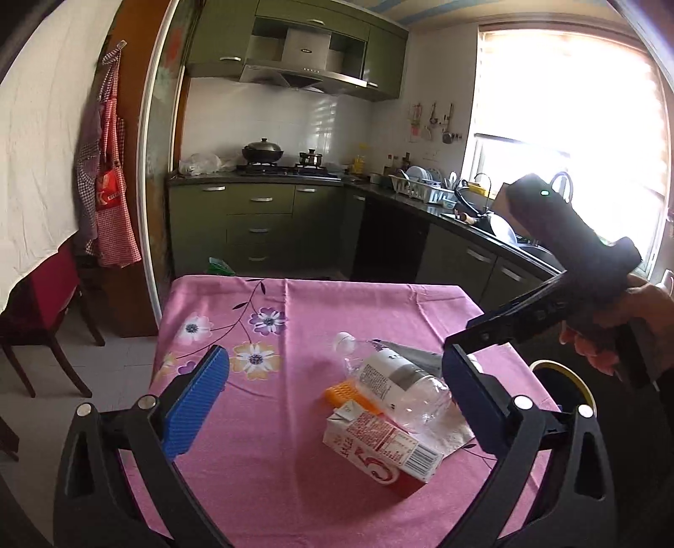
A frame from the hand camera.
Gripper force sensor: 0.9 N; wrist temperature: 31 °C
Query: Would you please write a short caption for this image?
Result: A gripper faces a plastic bottle and a carton on a pink tablecloth in a kitchen with green cabinets.
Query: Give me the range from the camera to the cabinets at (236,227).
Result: 1.7 m.
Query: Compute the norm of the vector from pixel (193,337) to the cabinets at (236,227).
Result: 1.5 m.
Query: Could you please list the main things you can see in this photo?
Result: There is a table with a pink floral cloth, a clear plastic bottle, a red and white carton, green cabinets, a stove with pots, a range hood, a dish rack, a window, hanging aprons, a chair, a gripper, and a hand holding a black device.
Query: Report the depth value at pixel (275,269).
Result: 1.9 m.
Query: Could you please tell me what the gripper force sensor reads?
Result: The gripper force sensor reads 0.9 N.
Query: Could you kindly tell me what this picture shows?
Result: It shows a kitchen where a black gripper with blue pads points toward a small pile of packaging on a pink-covered table, while a hand at the right holds a black device.
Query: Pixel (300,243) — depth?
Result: 1.9 m.
